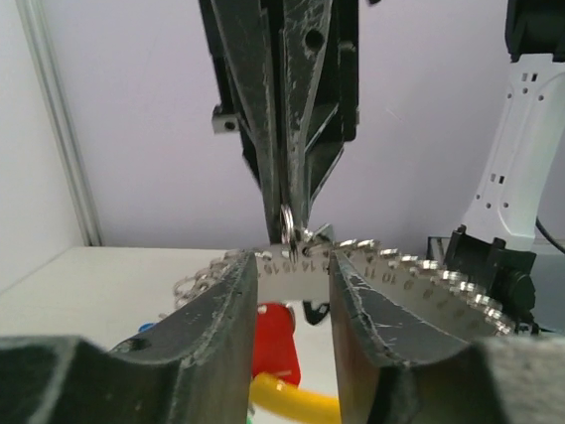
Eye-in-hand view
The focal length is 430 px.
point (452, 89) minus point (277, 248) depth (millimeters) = 540
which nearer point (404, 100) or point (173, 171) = point (404, 100)
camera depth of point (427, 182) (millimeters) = 766
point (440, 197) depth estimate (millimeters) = 771
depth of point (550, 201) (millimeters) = 719
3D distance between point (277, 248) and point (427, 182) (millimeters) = 662
